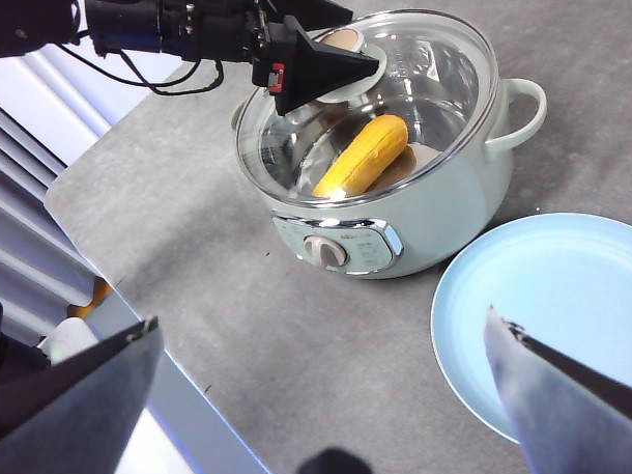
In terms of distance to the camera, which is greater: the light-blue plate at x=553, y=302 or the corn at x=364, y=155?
The corn
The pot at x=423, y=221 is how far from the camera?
38.0 cm
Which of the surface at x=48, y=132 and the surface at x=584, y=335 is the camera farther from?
The surface at x=48, y=132
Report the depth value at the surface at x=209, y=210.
62.7 cm
